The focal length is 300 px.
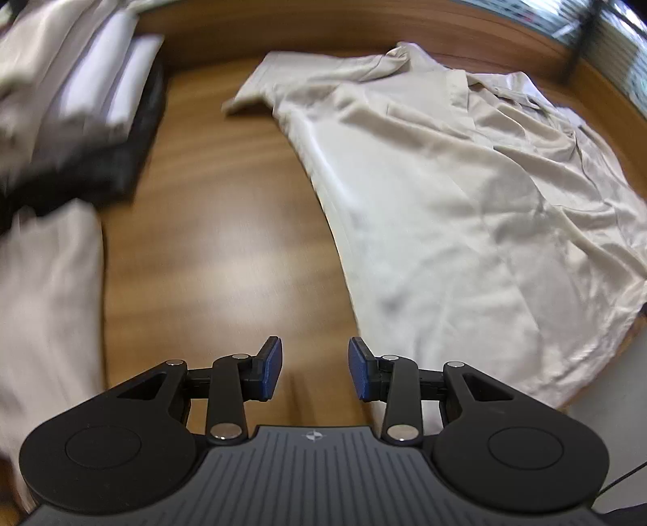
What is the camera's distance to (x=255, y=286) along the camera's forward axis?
0.221m

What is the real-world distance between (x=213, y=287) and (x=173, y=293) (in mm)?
33

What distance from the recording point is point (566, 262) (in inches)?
9.00

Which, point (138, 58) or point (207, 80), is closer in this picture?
point (138, 58)

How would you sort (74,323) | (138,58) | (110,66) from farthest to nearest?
(138,58), (110,66), (74,323)

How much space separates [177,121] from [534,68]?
0.803m

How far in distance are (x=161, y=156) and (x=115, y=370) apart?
0.223 m

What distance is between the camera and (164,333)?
0.200 m

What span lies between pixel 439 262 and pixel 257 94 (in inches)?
10.86

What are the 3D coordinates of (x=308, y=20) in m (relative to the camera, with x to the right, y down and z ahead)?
(-0.007, -0.390, 0.360)

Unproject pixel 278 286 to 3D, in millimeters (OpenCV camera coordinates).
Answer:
(-25, 15, 221)

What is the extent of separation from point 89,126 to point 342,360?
30.3 cm

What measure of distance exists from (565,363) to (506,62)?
65.9 centimetres

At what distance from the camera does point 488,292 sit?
0.715 ft

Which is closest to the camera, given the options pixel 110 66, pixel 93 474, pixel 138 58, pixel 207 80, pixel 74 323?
pixel 93 474

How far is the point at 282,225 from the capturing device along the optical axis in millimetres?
245

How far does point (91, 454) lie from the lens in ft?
0.128

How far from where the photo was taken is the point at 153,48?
0.954 feet

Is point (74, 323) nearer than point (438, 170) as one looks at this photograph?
Yes

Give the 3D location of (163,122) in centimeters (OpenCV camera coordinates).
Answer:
(-18.8, -18.2, 31.6)

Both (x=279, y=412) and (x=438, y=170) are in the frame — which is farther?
(x=438, y=170)

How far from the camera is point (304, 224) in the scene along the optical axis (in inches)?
9.71

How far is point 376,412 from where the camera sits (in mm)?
179
